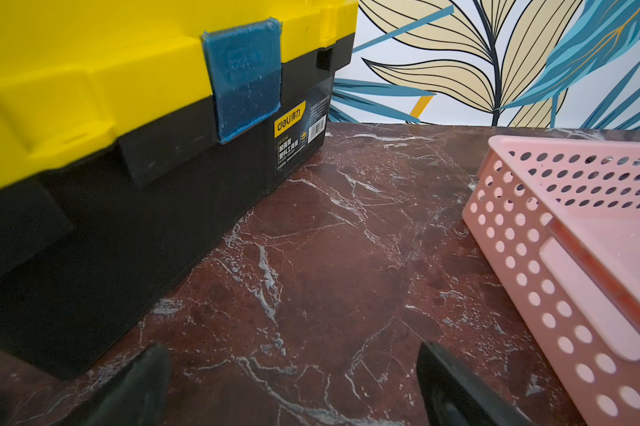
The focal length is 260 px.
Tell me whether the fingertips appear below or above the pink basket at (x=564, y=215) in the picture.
below
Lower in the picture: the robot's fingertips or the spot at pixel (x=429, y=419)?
the spot at pixel (x=429, y=419)
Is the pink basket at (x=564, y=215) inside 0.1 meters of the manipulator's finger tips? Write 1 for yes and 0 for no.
0
